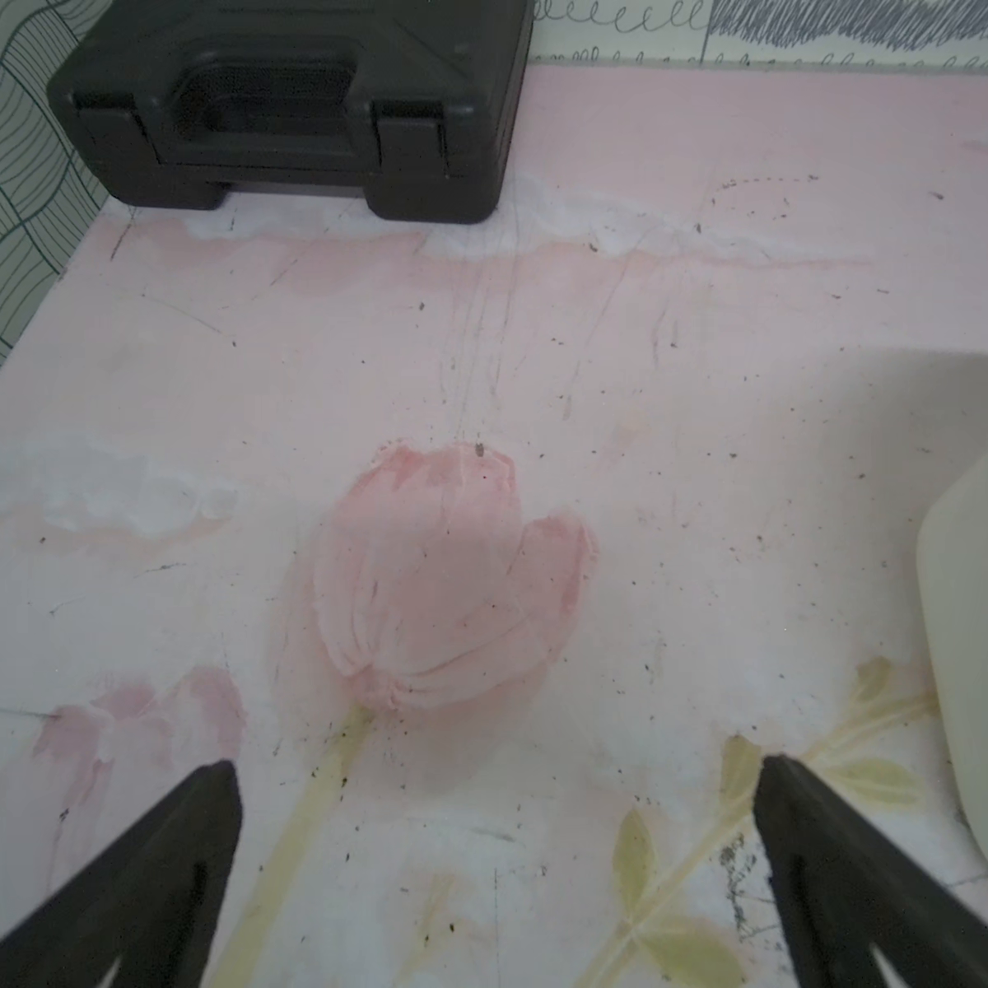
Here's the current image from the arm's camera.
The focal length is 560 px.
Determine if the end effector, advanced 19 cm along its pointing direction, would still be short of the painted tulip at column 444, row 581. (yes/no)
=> No.
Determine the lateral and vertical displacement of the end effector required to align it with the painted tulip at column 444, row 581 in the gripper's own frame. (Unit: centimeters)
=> Left 2.1 cm, then down 4.4 cm.
